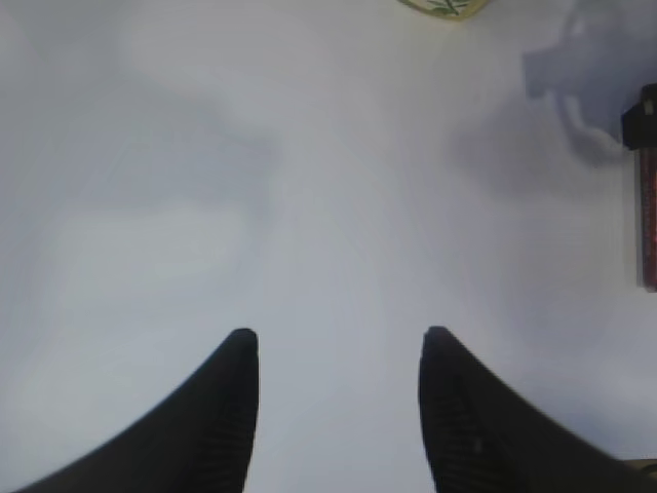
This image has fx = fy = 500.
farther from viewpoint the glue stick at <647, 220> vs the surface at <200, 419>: glue stick at <647, 220>
